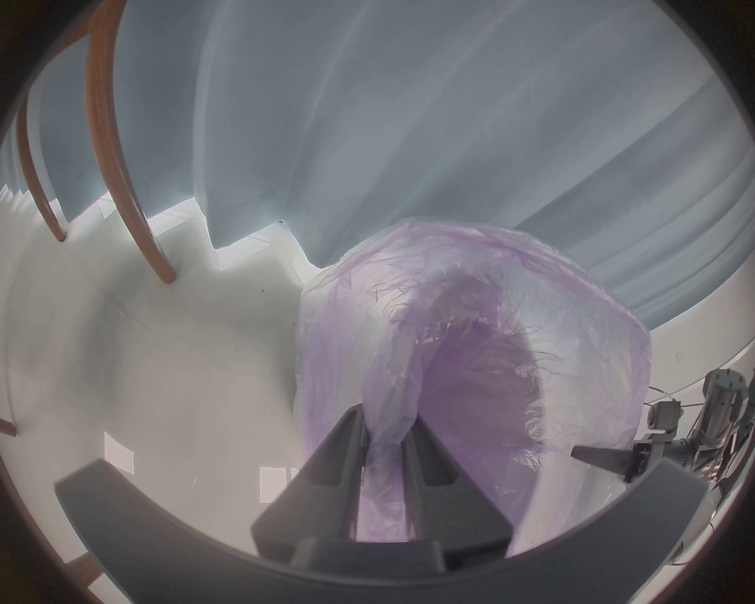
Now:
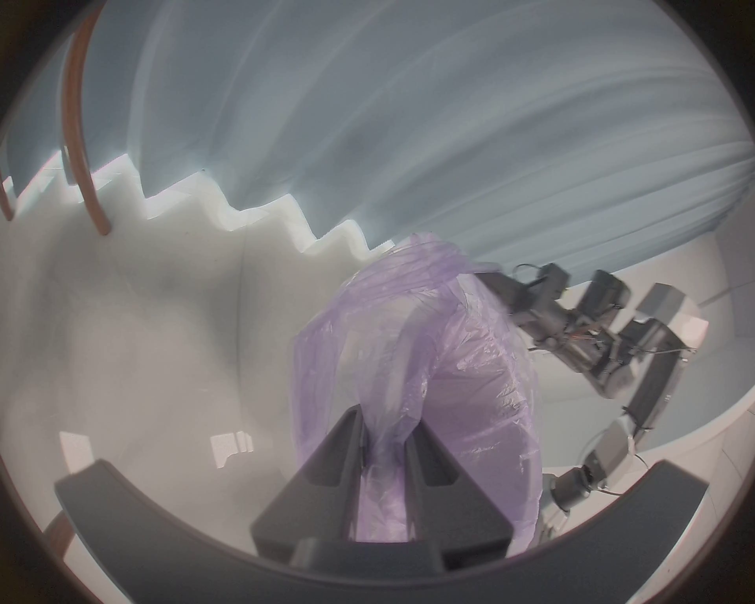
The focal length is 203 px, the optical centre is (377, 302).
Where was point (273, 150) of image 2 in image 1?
[366, 202]
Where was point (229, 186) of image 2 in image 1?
[310, 242]
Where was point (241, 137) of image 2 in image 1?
[324, 186]
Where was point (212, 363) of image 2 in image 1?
[283, 441]
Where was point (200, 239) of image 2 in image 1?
[277, 298]
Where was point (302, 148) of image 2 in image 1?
[396, 199]
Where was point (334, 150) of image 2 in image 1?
[427, 200]
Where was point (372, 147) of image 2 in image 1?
[475, 197]
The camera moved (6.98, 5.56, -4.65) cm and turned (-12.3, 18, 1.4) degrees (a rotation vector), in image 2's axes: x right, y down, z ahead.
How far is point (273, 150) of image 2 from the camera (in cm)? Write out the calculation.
Match in image 1: (366, 202)
Lens distortion: too large to triangulate
Estimated depth ≈ 24.2 cm
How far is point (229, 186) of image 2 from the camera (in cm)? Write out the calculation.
Match in image 1: (310, 242)
Lens distortion: too large to triangulate
Estimated depth ≈ 29.5 cm
